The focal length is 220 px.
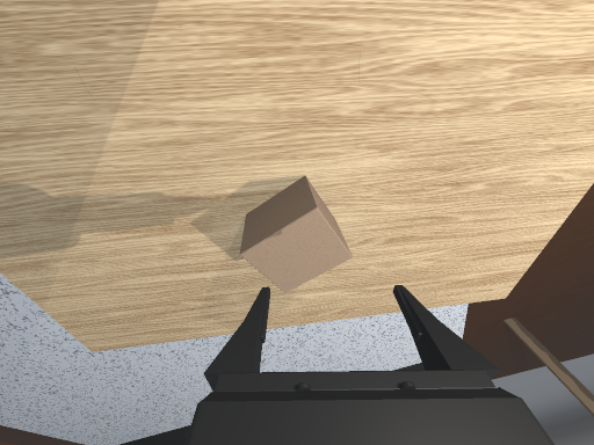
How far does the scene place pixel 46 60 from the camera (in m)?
0.15

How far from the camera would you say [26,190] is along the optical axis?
0.20m

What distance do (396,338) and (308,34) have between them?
0.49 metres

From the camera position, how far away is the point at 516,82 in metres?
0.19

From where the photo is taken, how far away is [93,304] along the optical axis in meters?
0.29

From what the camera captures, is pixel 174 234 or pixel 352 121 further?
pixel 174 234

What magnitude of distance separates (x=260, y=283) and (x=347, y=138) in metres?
0.21

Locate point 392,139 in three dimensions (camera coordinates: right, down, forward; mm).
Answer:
(91, -79, 208)

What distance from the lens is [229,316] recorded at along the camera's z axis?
0.33 metres

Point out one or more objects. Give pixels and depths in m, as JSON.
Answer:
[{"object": "box", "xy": [294, 236], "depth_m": 0.178}]

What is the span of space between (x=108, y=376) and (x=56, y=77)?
0.47 meters

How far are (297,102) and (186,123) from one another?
0.09 m

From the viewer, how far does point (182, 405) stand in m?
0.49

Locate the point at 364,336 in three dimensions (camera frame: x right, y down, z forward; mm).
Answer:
(127, 213, 411)

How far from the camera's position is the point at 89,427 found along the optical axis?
506 millimetres

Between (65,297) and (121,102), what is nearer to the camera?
(121,102)

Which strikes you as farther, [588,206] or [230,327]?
[588,206]

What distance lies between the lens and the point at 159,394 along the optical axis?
453mm
